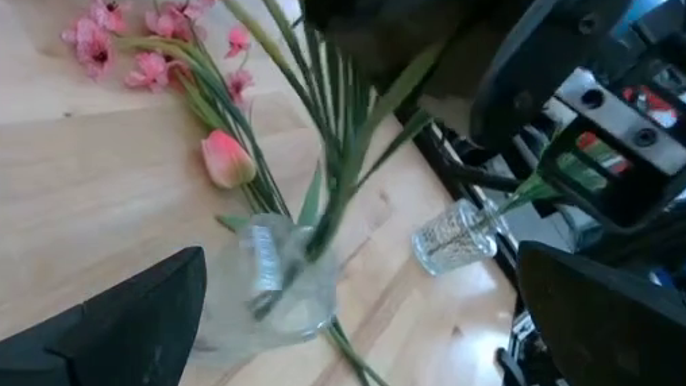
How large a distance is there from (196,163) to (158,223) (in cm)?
6.7

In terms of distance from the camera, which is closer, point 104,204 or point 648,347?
point 648,347

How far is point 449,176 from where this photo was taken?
72.6cm

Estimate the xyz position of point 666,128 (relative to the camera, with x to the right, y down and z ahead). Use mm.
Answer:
(102, -20, 142)

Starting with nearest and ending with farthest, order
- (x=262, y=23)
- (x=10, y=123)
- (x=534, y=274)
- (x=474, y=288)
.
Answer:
(x=534, y=274) → (x=10, y=123) → (x=262, y=23) → (x=474, y=288)

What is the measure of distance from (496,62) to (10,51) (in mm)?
287

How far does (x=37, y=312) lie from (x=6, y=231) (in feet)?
0.144

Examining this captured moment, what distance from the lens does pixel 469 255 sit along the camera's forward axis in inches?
19.80

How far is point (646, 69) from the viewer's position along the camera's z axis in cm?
14.4

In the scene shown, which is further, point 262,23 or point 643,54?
point 262,23

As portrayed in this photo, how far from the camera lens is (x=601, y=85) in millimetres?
144

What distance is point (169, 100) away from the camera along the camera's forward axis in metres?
0.342

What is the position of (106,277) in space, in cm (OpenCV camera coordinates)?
(-13.0, 4.6, 23.3)

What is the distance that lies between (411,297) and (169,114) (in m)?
0.300

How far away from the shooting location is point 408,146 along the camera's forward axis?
0.699 meters

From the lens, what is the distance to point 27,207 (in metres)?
0.219

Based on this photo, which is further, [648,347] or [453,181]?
[453,181]

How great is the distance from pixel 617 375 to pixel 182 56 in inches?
13.63

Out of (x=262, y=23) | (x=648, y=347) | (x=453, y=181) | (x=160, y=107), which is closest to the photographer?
(x=648, y=347)

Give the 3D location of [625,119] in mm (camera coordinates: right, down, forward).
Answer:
(89, -23, 141)

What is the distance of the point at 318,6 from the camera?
0.398 ft

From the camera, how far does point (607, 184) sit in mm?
150

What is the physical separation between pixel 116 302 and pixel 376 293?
361mm
